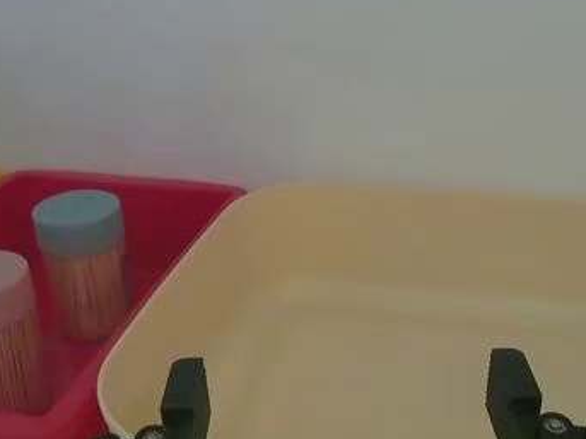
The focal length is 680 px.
1. How far from the camera would you say the spot at (272, 64) is?
Roughly 0.393 m.
2. I want to know how far the spot at (29, 380) is from the camera.
Roughly 0.333 m.
3. What's the 3D distance the spot at (390, 222) to the spot at (284, 357)?
Roughly 0.099 m.
